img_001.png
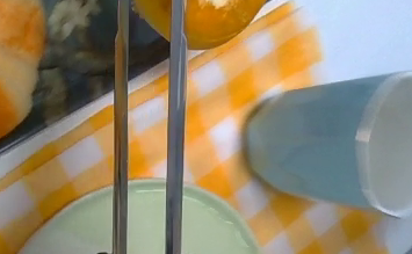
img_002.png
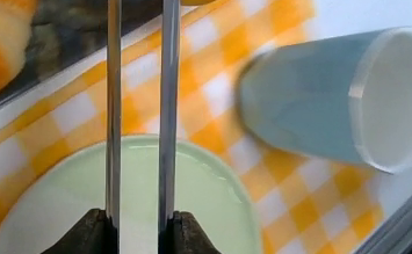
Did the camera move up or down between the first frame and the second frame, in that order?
down

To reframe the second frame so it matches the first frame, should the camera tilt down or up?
up

